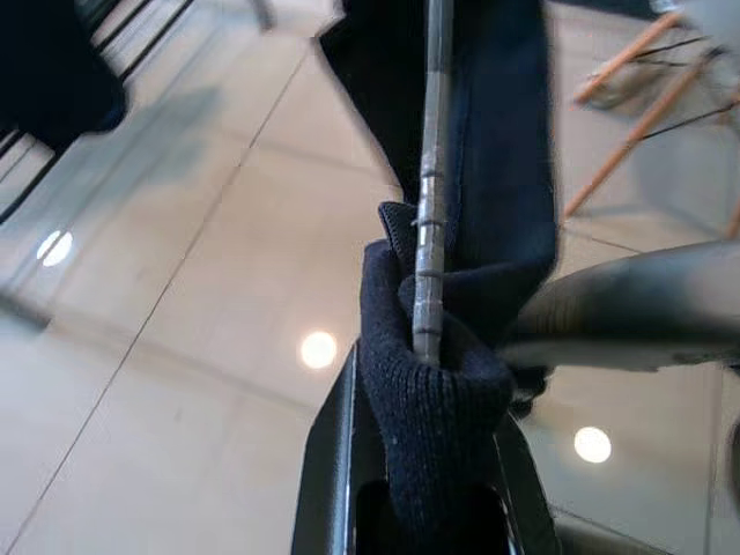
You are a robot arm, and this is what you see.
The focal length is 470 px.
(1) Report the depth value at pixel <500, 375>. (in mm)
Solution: It's about 65 millimeters away.
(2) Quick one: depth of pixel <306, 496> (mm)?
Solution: Looks like 65 millimeters.
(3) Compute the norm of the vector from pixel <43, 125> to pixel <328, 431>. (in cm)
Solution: I'd say 113.6 centimeters.
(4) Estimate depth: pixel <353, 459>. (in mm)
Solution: The depth is 64 millimeters.
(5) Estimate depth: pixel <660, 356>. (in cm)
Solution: Estimated at 34.1 centimeters.
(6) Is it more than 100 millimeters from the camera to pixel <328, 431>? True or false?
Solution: False.
